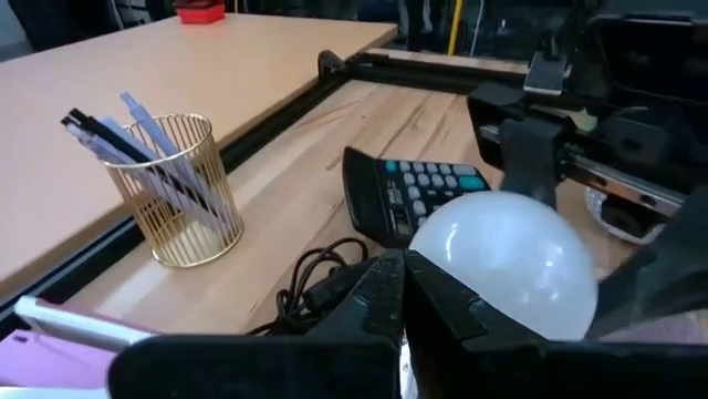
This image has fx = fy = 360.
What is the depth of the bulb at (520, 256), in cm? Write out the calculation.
Real size: about 6.0 cm
Endpoints: (446, 204), (594, 308)
Apparent size = sqrt((594 - 446)^2 + (308 - 204)^2) = 181 px
Distance = focal length * real size / apparent size = 360 * 6.0 / 181 = 11.9 cm
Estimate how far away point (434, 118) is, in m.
0.480
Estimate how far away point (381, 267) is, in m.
0.089
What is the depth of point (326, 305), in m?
0.228
